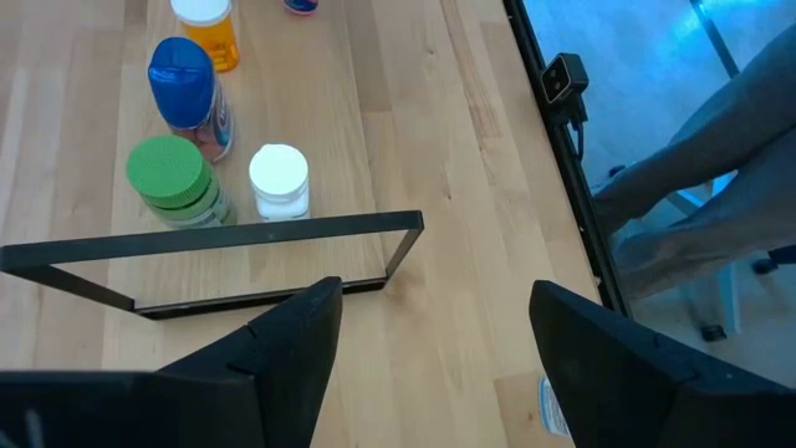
Where would you grab the white-capped medicine bottle at column 277, row 167, its right or left side, to pull it out toward the nearest side edge of the image? -> left
Counting everything to the gripper's right as seen by the camera, is the ribbed cap at column 169, row 174 one of the things counted? -> no
For the quickest grab of the ribbed cap at column 169, row 174, should the gripper parked at the right or left edge of the picture be used? -> left
Suppose you stand behind the camera facing the same way. Which shoulder, left or right, is the white-capped medicine bottle at column 277, row 167 closer to? -> left
